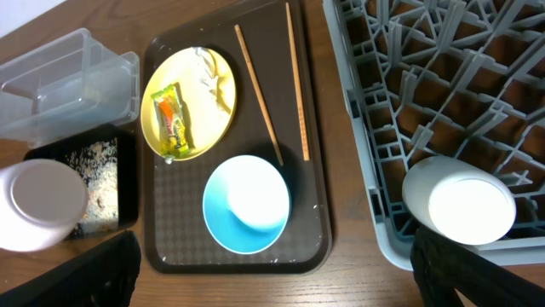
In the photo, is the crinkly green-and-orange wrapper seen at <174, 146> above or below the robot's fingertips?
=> Above
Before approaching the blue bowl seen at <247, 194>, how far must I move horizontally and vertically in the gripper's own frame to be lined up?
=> Left: 3.3 centimeters, down: 14.1 centimeters
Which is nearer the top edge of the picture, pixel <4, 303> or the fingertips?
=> The fingertips
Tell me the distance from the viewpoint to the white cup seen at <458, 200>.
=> 20.6 centimeters
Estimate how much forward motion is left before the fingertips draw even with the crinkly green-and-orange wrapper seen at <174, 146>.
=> 32.5 centimeters
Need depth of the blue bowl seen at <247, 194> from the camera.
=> 38.2 centimeters
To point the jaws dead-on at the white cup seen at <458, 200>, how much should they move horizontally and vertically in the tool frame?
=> Right: 14.1 centimeters, down: 4.8 centimeters
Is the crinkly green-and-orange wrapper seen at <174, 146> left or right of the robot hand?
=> Left
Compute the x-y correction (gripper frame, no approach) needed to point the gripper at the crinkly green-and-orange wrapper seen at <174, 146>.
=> Left: 15.1 centimeters, down: 10.0 centimeters
